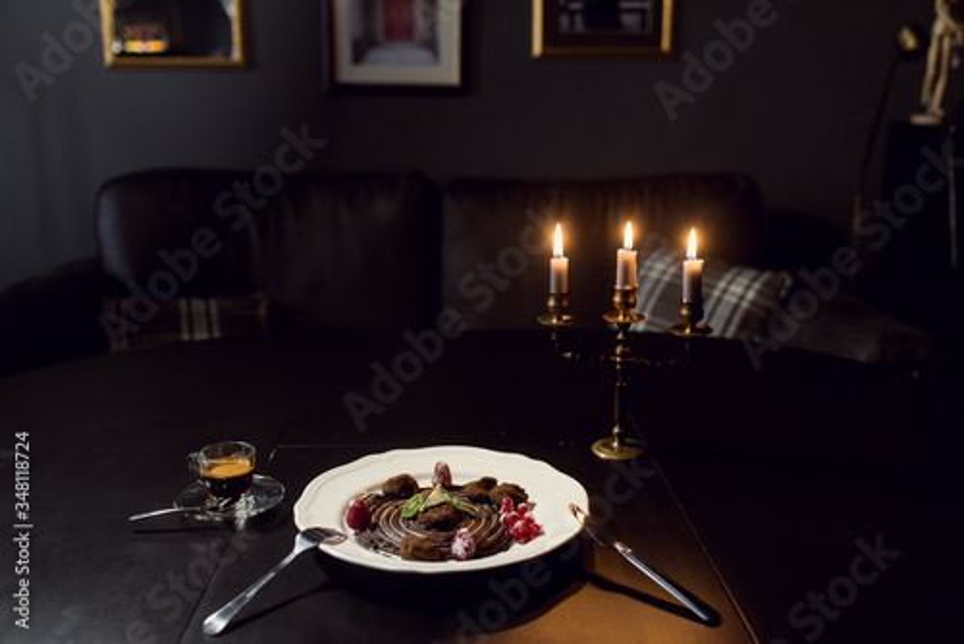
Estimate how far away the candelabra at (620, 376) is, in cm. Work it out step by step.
Edge pixels: (623, 289), (623, 461)
True size: about 23.9 cm
Apparent size = 461 - 289 = 172 px
Focal length: about 850 px
Depth = focal length * true size / apparent size = 850 * 23.9 / 172 = 118.1 cm
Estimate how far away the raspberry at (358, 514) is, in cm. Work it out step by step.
Edge pixels: (358, 497), (358, 531)
True size: about 3.7 cm
Apparent size = 531 - 497 = 34 px
Depth = focal length * true size / apparent size = 850 * 3.7 / 34 = 92.5 cm
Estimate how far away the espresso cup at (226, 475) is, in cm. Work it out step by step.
Edge pixels: (188, 464), (256, 464)
True size: about 8.2 cm
Apparent size = 256 - 188 = 68 px
Depth = focal length * true size / apparent size = 850 * 8.2 / 68 = 102.5 cm
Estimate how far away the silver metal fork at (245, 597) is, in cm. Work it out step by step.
Edge pixels: (202, 631), (336, 530)
True size: about 16.9 cm
Apparent size = sqrt((336 - 202)^2 + (631 - 530)^2) = 168 px
Depth = focal length * true size / apparent size = 850 * 16.9 / 168 = 85.5 cm
